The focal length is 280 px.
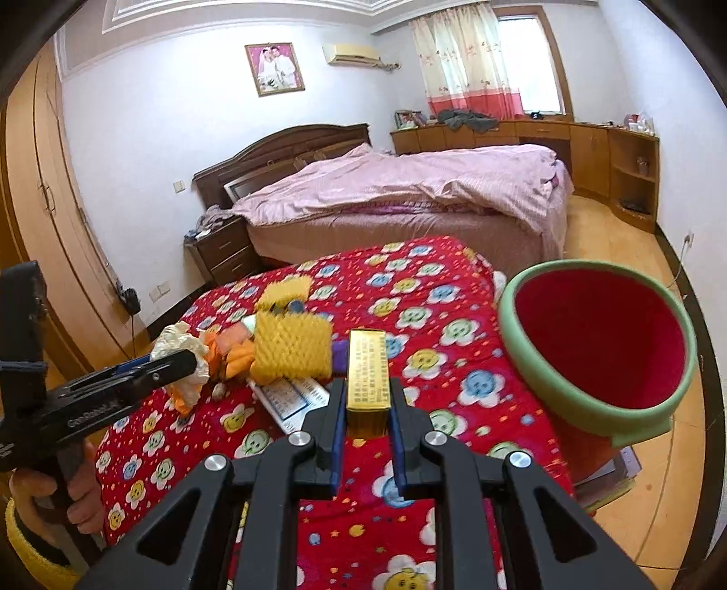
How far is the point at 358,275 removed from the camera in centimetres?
43.8

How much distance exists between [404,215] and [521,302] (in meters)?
0.807

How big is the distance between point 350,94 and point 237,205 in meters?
2.046

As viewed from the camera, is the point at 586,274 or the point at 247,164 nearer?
the point at 586,274

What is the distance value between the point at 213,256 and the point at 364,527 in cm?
197.8

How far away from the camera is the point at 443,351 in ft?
0.847

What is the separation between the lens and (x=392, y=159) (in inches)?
89.10

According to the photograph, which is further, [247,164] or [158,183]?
[247,164]

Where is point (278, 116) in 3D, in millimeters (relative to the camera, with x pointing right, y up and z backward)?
(-815, 1888, -2068)

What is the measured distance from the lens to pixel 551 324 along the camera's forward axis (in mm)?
332

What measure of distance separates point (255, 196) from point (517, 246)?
192.3 cm

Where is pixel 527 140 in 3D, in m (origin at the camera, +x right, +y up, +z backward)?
(1.724, 1.853, -2.155)

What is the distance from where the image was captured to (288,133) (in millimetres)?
2157

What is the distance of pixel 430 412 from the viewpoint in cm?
20.9

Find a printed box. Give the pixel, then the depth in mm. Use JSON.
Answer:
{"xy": [291, 400], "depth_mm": 224}

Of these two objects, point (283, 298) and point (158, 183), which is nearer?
point (283, 298)

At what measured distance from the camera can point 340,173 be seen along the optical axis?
2116 millimetres

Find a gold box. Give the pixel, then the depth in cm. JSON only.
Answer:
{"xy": [367, 376], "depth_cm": 10.9}

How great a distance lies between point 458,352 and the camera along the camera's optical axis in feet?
0.824
